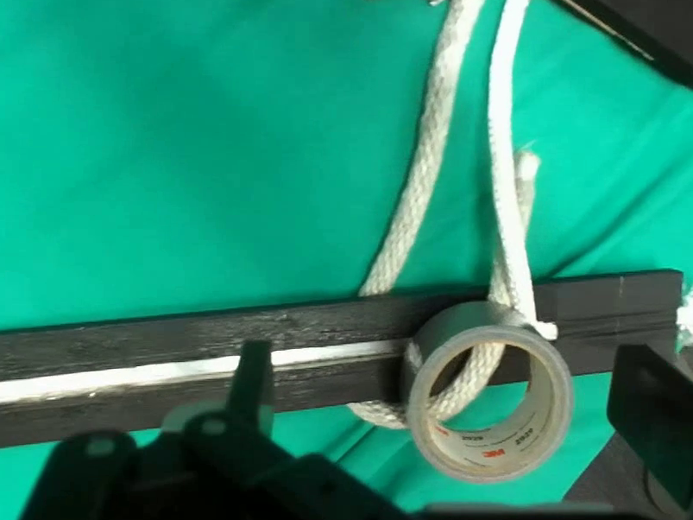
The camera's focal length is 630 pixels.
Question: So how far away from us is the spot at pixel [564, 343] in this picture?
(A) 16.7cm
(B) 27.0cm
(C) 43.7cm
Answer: (C) 43.7cm

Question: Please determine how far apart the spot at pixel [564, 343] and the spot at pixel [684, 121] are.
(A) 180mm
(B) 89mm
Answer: (A) 180mm

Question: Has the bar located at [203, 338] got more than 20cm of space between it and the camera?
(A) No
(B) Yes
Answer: (B) Yes

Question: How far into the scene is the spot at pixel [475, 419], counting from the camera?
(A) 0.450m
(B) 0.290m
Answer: (A) 0.450m

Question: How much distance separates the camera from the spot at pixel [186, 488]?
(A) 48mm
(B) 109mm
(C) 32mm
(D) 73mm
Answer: (B) 109mm

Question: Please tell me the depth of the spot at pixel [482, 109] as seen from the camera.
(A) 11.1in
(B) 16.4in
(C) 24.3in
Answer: (B) 16.4in

